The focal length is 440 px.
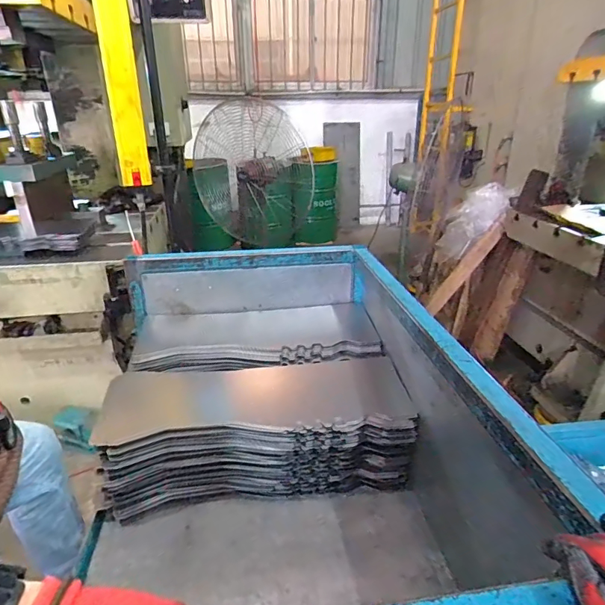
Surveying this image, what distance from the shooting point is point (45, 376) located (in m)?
1.500

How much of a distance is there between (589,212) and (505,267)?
73.8cm

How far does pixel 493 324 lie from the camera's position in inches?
104.48

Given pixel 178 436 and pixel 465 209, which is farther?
pixel 465 209

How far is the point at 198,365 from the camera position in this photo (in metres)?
1.076

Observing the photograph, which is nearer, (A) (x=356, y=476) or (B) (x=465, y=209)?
(A) (x=356, y=476)

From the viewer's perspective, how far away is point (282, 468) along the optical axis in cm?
87.9

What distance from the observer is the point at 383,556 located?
768 millimetres

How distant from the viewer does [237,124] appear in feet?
7.695

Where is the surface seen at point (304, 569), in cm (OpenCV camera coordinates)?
(0.3, 46.1, 75.2)

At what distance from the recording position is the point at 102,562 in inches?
30.43

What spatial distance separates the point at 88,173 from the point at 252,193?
0.853m

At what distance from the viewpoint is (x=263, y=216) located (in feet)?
8.136

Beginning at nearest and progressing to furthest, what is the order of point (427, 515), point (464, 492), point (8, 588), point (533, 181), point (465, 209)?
point (8, 588) < point (464, 492) < point (427, 515) < point (533, 181) < point (465, 209)

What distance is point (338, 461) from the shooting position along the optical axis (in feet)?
2.888

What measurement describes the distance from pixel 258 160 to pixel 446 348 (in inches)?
74.19

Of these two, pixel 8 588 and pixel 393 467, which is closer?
pixel 8 588

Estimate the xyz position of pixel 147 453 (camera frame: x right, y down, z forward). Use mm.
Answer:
(-297, 290, 834)

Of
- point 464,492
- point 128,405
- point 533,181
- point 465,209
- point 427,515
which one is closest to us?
point 464,492

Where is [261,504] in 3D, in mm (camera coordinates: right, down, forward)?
(-83, 412, 889)

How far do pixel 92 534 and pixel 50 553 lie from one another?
0.120 m

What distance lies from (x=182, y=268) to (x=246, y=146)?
1435 millimetres

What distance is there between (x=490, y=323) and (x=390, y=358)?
193.1 cm
